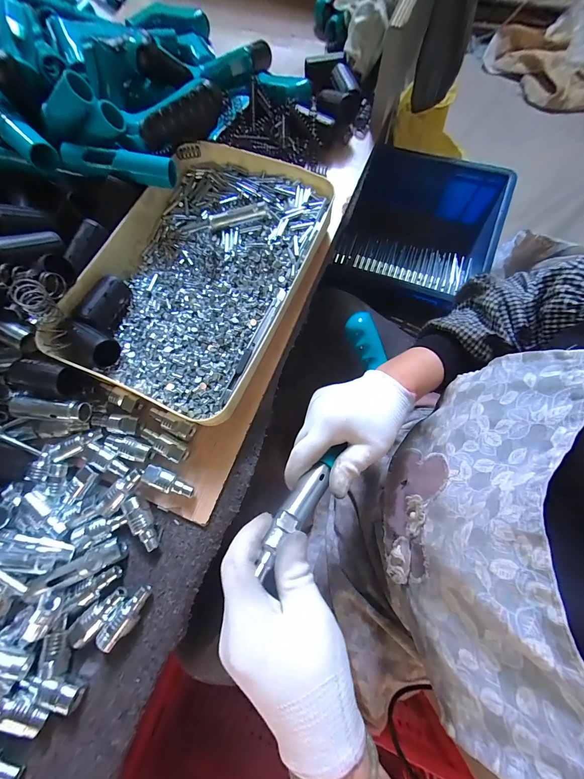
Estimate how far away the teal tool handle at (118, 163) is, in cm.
34.5
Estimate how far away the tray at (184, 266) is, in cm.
35.7
